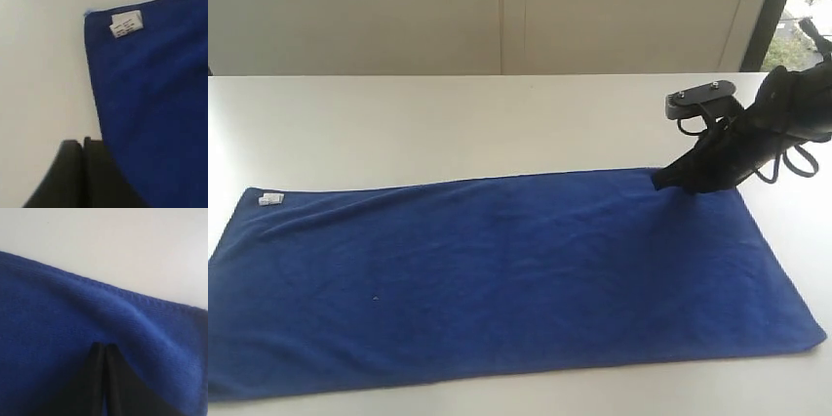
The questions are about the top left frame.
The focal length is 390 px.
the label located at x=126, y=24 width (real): 1.9 centimetres
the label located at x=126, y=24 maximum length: 2.9 centimetres
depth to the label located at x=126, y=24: 33.5 centimetres
